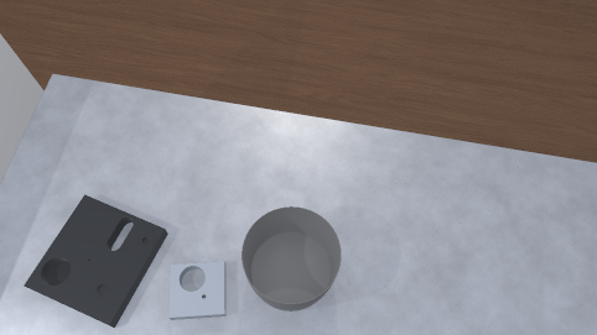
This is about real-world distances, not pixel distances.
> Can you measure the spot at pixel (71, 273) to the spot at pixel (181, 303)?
8.1 inches.
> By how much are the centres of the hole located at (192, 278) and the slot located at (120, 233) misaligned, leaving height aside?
6.4 inches.
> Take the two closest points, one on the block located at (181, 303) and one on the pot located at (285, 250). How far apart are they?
1.7 inches.
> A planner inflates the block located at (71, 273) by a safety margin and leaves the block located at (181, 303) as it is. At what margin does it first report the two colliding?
1.6 inches.
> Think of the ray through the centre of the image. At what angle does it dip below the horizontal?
65 deg.
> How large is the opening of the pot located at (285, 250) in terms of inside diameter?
6.5 inches.
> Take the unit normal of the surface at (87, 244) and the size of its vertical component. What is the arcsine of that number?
90 deg.
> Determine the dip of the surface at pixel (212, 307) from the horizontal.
0 deg.
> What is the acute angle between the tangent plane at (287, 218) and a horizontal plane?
87 deg.
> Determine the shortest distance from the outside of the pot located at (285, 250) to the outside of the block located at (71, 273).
6.6 inches.
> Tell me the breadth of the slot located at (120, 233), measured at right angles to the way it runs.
1.1 inches.
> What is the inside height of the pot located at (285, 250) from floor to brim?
4.5 inches.
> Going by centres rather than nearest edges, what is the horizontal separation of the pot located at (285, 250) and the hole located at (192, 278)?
7.0 inches.
